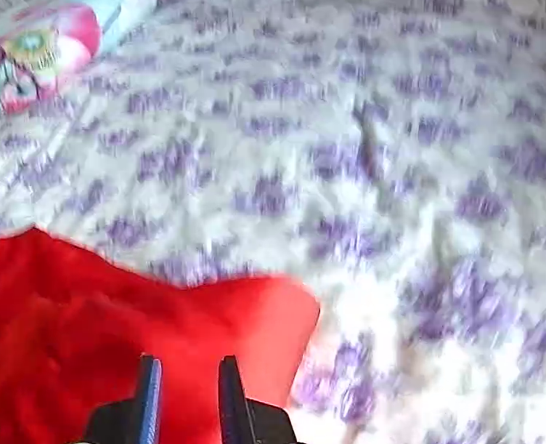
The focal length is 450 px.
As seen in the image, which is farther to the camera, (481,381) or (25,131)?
(25,131)

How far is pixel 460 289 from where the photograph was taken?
23.7cm

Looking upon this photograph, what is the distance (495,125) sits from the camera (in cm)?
36.9

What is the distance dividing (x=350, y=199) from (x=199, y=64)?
0.385 m

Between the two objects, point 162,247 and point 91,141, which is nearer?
point 162,247

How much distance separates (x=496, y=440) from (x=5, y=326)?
0.918 feet

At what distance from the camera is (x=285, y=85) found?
47.9cm

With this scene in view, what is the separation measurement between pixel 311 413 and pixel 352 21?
579 mm

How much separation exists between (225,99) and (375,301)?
0.312m

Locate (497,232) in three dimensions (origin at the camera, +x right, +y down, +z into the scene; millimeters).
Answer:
(148, 4, 267)

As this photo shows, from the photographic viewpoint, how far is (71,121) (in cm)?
51.0

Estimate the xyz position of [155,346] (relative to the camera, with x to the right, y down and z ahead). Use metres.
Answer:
(-0.045, 0.049, 0.167)

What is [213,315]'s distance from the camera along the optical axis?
0.180 meters

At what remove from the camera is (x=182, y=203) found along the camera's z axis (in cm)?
33.6

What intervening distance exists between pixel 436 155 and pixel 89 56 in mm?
558

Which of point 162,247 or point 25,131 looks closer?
point 162,247

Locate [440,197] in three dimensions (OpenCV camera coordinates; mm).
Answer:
(120, -19, 304)

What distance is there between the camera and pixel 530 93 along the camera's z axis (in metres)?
0.413

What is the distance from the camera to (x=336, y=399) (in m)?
0.191

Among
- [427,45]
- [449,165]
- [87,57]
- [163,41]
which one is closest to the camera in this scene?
[449,165]

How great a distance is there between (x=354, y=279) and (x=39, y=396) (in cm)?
17.9

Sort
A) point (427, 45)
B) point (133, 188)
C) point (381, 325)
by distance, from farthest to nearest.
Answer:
point (427, 45) → point (133, 188) → point (381, 325)

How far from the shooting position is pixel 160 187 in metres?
0.362
